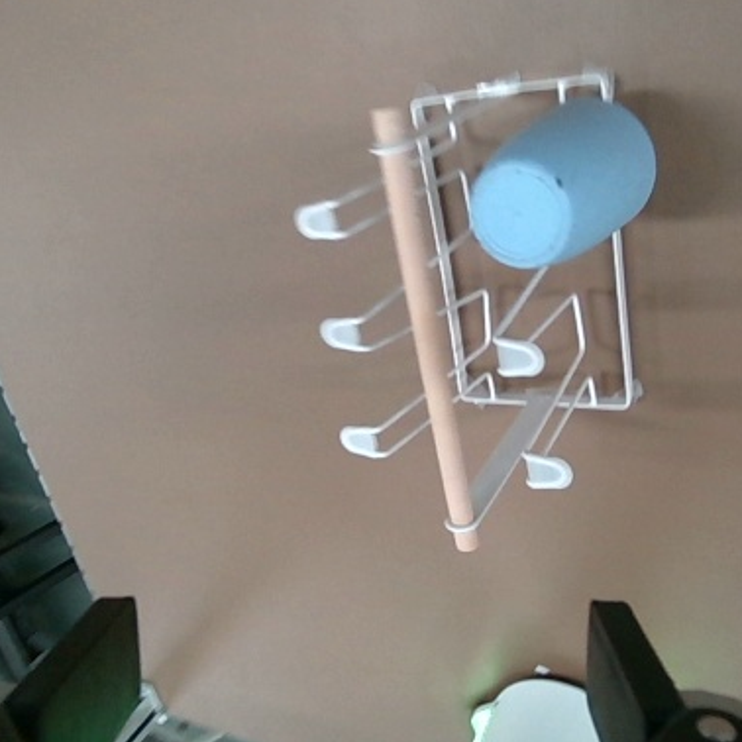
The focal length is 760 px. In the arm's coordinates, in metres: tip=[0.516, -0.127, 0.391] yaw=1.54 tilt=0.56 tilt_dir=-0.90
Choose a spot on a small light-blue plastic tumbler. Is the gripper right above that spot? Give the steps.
Small light-blue plastic tumbler: at (576, 173)
Going straight down, the gripper lands at: (660, 212)
Error right in the image ≈ -0.019 m
Error up in the image ≈ 0.053 m
Image right, in the arm's axes = (cos(yaw), sin(yaw)) = (cos(1.54), sin(1.54)) = (0.031, 1.000)
Image up, in the arm's axes = (-sin(yaw), cos(yaw)) = (-1.000, 0.031)
Move = error right · image right + error up · image up = -0.019 · (0.031, 1.000) + 0.053 · (-1.000, 0.031) = (-0.054, -0.017) m
New position = tip + move = (0.516, -0.127) + (-0.054, -0.017) = (0.462, -0.144) m
Length of the move = √((-0.054)² + (-0.017)²) = 0.057 m
Lined up (within 0.02 m)? 0.057 ≥ 0.02, so no
